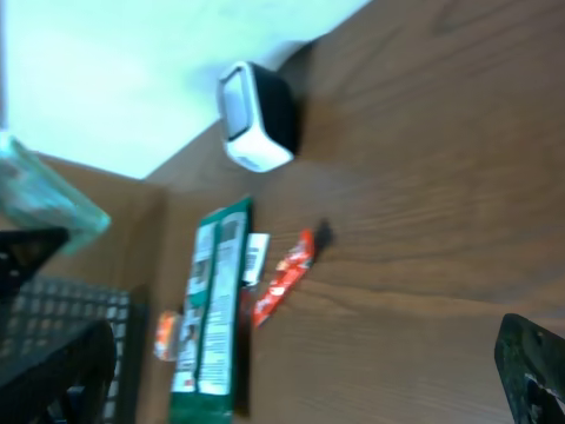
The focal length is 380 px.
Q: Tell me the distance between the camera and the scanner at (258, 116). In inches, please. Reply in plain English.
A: About 18.2 inches.
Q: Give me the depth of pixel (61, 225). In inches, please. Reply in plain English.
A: 16.5 inches.
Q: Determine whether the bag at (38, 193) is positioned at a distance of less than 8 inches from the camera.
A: nope
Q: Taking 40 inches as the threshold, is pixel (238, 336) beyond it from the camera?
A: nope
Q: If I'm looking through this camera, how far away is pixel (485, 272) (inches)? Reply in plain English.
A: I'd estimate 10.1 inches.
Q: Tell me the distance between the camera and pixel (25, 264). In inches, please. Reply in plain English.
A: About 15.8 inches.
